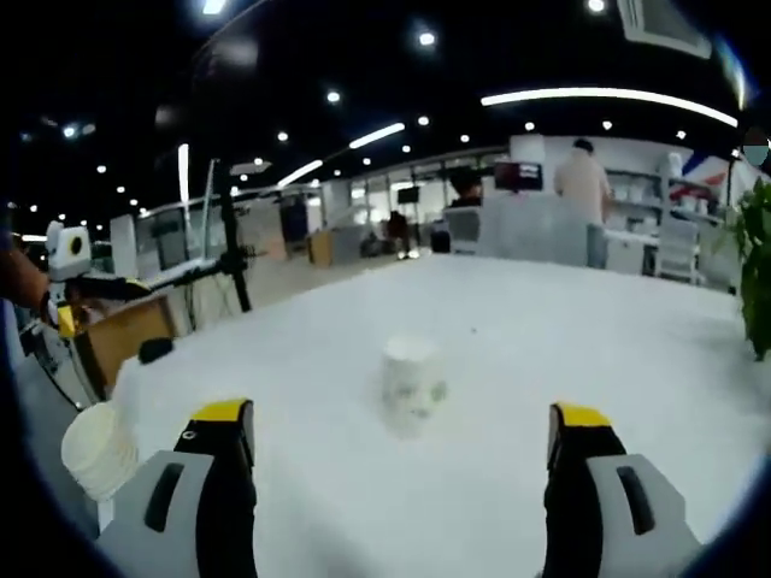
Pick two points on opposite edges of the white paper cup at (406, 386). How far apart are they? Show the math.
True size ≈ 5.3 cm
Edge pixels: (382, 386), (446, 386)
Apparent size = 446 - 382 = 64 px
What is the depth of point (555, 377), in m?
0.242
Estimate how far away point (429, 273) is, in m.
0.776
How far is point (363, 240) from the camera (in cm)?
552.3
